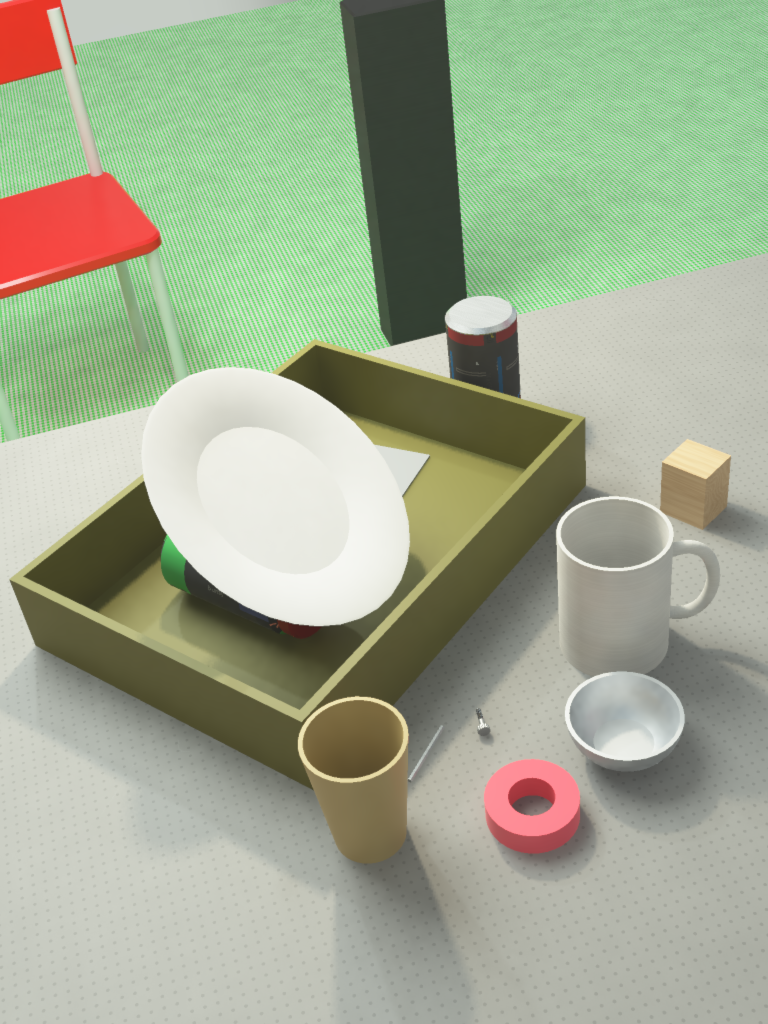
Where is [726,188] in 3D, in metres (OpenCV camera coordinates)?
(0.935, -0.883, 3.430)

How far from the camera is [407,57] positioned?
2.551 meters

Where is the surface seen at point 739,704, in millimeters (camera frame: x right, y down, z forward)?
(260, 141, 918)

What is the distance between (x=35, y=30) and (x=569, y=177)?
1600 mm

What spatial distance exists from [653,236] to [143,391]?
1.372 meters

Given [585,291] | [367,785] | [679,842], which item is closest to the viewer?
[367,785]

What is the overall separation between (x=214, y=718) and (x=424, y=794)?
0.544 feet

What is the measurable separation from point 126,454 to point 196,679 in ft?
1.335

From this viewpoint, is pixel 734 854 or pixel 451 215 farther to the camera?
pixel 451 215

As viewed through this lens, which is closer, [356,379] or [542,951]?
[542,951]

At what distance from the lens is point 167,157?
4.023m

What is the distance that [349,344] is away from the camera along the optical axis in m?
3.008

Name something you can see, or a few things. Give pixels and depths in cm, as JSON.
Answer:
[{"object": "plate", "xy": [275, 496], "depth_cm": 99.7}]

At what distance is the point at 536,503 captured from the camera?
3.474 feet

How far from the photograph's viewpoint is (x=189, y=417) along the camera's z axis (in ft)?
3.219

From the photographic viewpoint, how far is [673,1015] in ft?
2.429

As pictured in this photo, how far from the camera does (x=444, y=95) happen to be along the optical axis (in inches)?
103.16

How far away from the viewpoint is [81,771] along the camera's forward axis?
0.937 m
